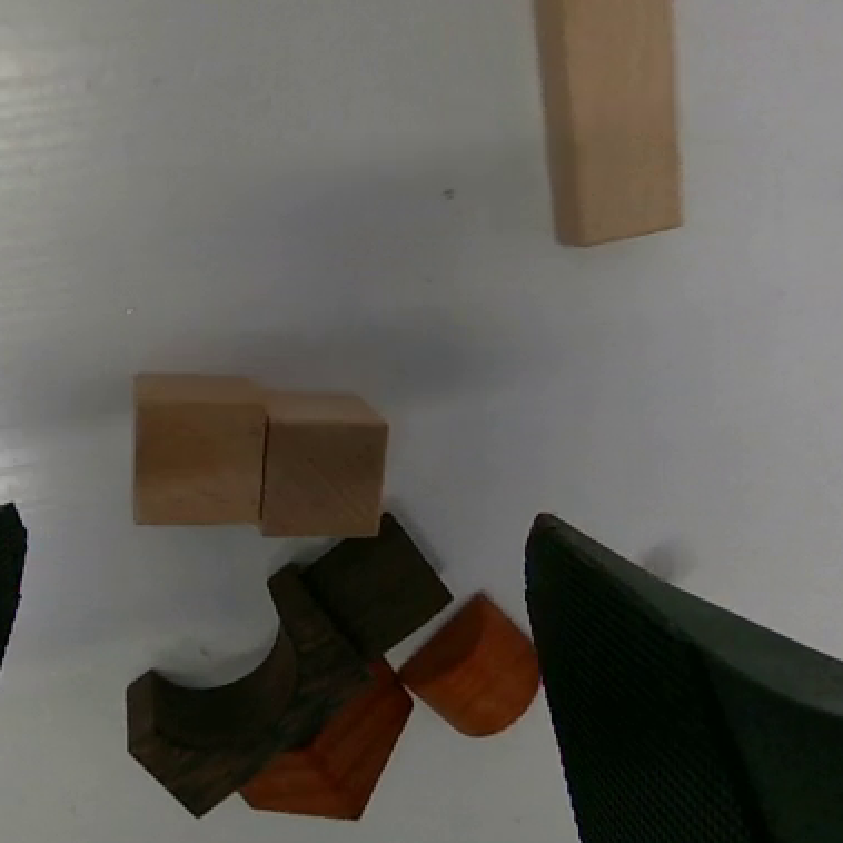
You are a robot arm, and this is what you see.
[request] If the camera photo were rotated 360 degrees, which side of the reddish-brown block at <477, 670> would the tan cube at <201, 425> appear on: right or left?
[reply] left
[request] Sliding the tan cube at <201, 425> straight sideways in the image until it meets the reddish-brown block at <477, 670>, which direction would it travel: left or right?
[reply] right
